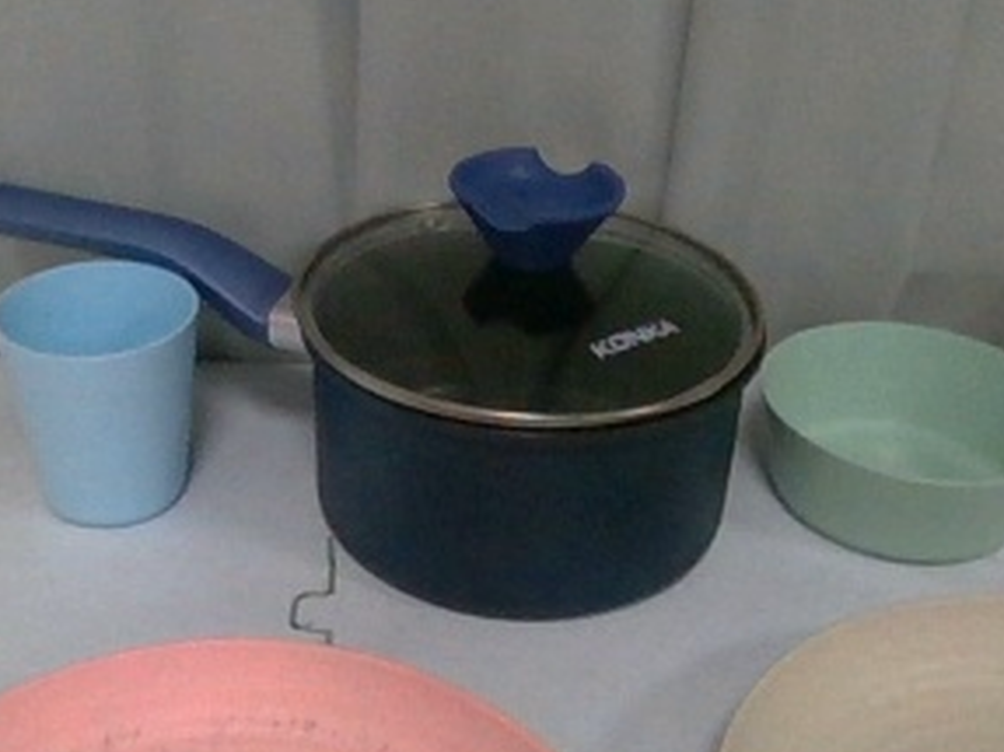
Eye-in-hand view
What is the maximum extent of the light blue cup?
[A] 0.06 m
[B] 0.10 m
[B]
